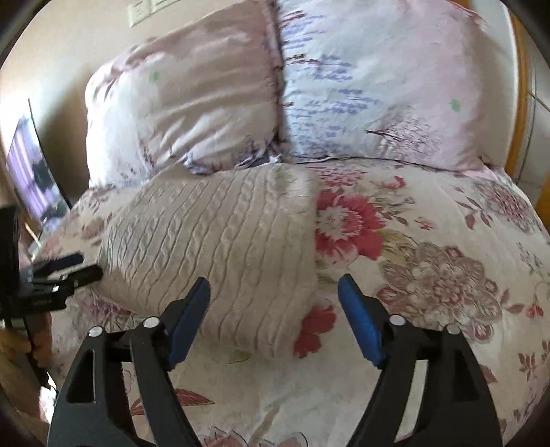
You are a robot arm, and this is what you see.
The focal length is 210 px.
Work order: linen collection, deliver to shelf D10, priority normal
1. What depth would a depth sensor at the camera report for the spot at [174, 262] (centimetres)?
16.2
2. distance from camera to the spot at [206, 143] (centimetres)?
32.2
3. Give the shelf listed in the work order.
D10
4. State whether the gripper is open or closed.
Open
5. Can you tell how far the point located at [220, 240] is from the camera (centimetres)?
17.2
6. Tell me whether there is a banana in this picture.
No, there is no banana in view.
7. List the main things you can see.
Two pillows, a beige knit cloth item, a floral bed cover, gripper fingers
